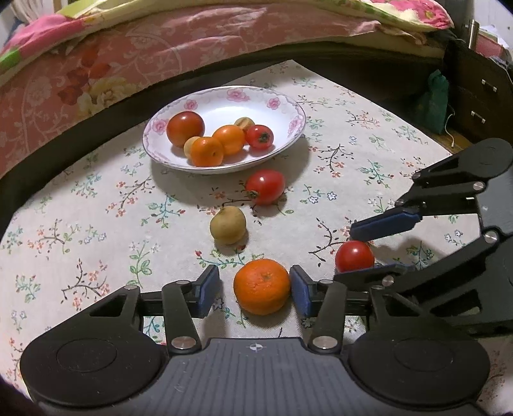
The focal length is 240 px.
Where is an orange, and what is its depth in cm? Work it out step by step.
Position in the image: (261, 286)
Endpoints: (234, 294), (290, 280)
Span in pixels = √((290 - 234)² + (294 - 280)²) = 58 px
Real span ≈ 3.5 cm
Depth = focal length · real span / span in pixels = 240 · 3.5 / 58 = 14.5 cm
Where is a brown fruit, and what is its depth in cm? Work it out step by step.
Position in the image: (228, 224)
Endpoints: (228, 206), (228, 245)
Span in pixels = 245 - 206 = 39 px
Real span ≈ 3.0 cm
Depth = focal length · real span / span in pixels = 240 · 3.0 / 39 = 18.5 cm
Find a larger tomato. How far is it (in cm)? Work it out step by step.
Position in the image: (265, 186)
Endpoints: (257, 171), (276, 200)
Span in pixels = √((276 - 257)² + (200 - 171)²) = 35 px
Real span ≈ 2.9 cm
Depth = focal length · real span / span in pixels = 240 · 2.9 / 35 = 19.9 cm
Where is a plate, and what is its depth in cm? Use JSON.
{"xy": [289, 106], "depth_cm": 26.8}
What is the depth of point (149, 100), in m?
0.288
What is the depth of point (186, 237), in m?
0.193
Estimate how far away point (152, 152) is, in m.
0.217
